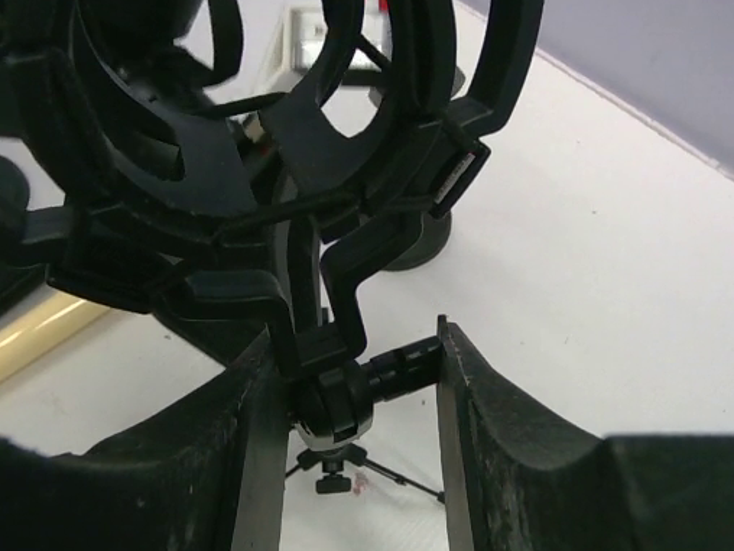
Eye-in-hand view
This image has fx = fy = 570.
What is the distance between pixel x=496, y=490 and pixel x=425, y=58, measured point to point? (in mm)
60 mm.
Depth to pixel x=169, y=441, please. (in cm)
7.8 cm.
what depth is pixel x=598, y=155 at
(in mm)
572 mm.
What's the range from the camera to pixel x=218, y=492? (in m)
0.075 m.
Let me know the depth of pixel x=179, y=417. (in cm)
8.9 cm.
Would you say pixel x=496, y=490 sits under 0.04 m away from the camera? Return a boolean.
False
